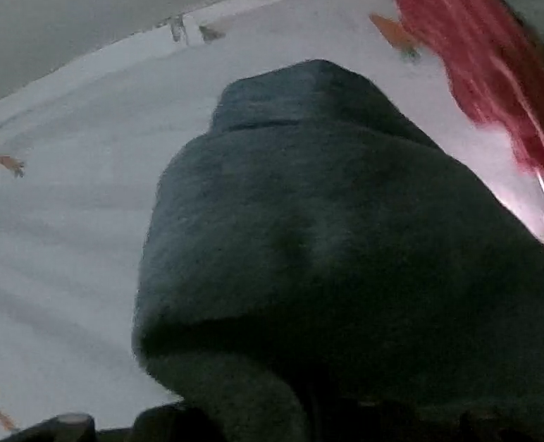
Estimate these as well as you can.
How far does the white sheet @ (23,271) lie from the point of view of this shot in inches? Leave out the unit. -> 32.4
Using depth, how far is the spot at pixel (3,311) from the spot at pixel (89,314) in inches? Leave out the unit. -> 6.9
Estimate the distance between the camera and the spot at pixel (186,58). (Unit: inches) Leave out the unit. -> 28.7
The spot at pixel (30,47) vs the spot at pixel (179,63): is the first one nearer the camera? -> yes
